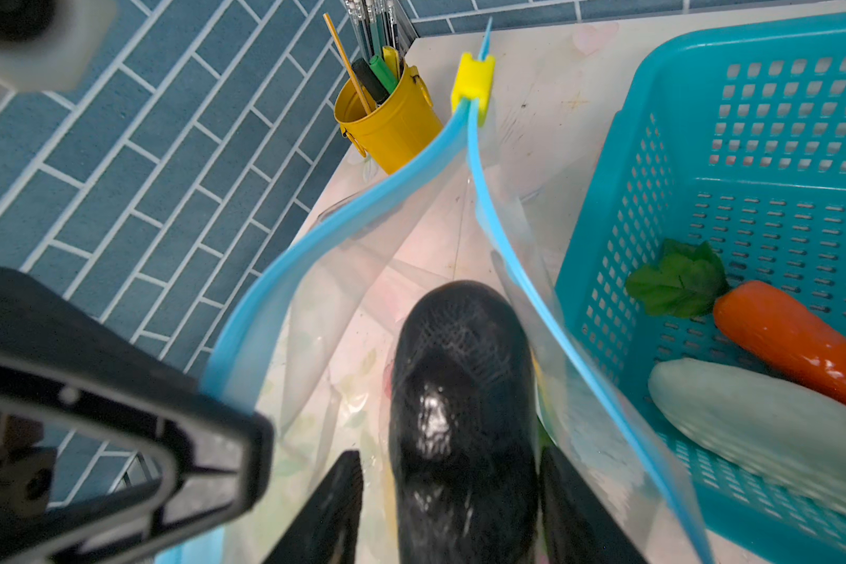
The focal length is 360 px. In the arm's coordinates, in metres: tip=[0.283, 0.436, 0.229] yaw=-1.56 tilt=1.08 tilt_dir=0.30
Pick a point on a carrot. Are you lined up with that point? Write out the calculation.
Carrot: pixel (816, 348)
Going straight down, the gripper lands at: (440, 467)
Gap right in the image ≈ 0.148 m
Gap up in the image ≈ 0.058 m
Image right, in the arm's axes = (cos(yaw), sin(yaw)) = (cos(-1.56), sin(-1.56)) = (0.011, -1.000)
Image up, in the arm's axes = (-sin(yaw), cos(yaw)) = (1.000, 0.011)
Move = gap right × image right + gap up × image up = 0.148 × (0.011, -1.000) + 0.058 × (1.000, 0.011) = (0.060, -0.147) m
Target = tip + move = (0.283, 0.436) + (0.060, -0.147) = (0.343, 0.289) m
Distance to move = √(0.060² + (-0.147)²) = 0.159 m
Lined up (within 0.02 m)? 0.159 ≥ 0.02, so no
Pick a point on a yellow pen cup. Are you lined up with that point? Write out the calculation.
Yellow pen cup: pixel (390, 123)
Going straight down, the gripper lands at: (440, 467)
Gap right in the image ≈ -0.116 m
Gap up in the image ≈ 0.310 m
Image right, in the arm's axes = (cos(yaw), sin(yaw)) = (cos(-1.56), sin(-1.56)) = (0.011, -1.000)
Image up, in the arm's axes = (-sin(yaw), cos(yaw)) = (1.000, 0.011)
Move = gap right × image right + gap up × image up = -0.116 × (0.011, -1.000) + 0.310 × (1.000, 0.011) = (0.309, 0.119) m
Target = tip + move = (0.283, 0.436) + (0.309, 0.119) = (0.592, 0.555) m
Distance to move = √(0.309² + 0.119²) = 0.331 m
Lined up (within 0.02 m)? 0.331 ≥ 0.02, so no
